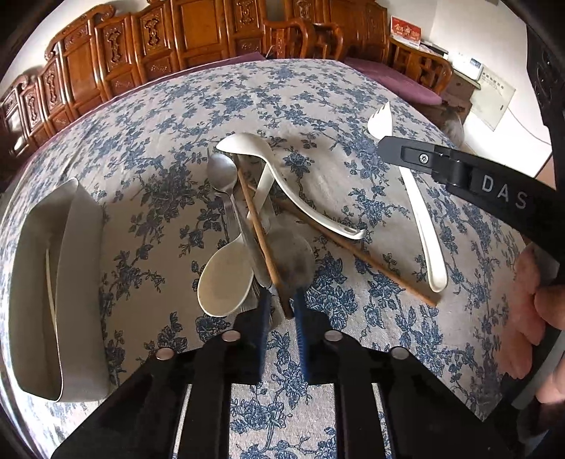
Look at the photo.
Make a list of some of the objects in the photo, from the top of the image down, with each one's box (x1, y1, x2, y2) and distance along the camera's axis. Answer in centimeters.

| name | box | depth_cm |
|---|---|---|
| purple seat cushion | [184, 52, 266, 73] | 77.3 |
| purple seat cushion | [344, 58, 442, 105] | 64.7 |
| white plastic spoon | [367, 102, 448, 292] | 12.8 |
| white plastic spoon | [216, 133, 366, 240] | 18.6 |
| metal spoon | [197, 154, 271, 317] | 12.8 |
| white plastic spoon | [197, 173, 274, 317] | 12.9 |
| metal spoon | [263, 197, 316, 329] | 15.9 |

